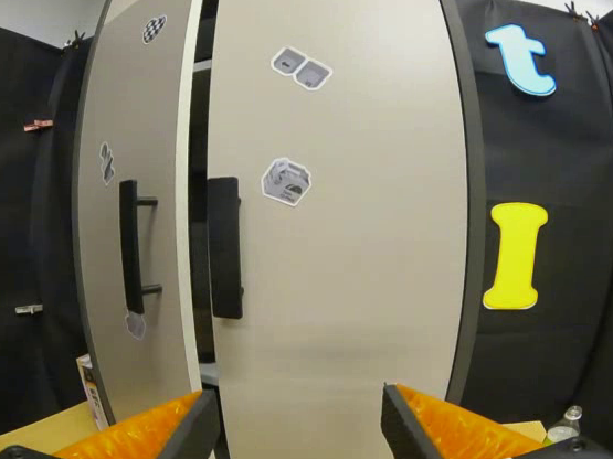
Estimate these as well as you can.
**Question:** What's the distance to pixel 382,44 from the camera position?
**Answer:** 29.2 centimetres

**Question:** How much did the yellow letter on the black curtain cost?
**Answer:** Can't tell from the photo.

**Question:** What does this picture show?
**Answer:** A tall beige cabinet with black handles and a few stickers on its doors, one of them ajar, stands in front of black curtains with a blue and a yellow letter on the right, with two orange gripper fingers at the bottom.

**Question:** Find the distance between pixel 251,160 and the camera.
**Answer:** 32.6 centimetres

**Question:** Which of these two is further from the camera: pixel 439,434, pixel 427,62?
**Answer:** pixel 427,62

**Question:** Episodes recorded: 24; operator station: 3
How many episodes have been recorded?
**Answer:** 24 episodes have been recorded.

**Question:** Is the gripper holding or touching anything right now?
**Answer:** No, its orange-padded fingers are apart with nothing visible between them.

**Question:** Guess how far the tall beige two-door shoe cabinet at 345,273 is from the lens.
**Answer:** 30.9 centimetres

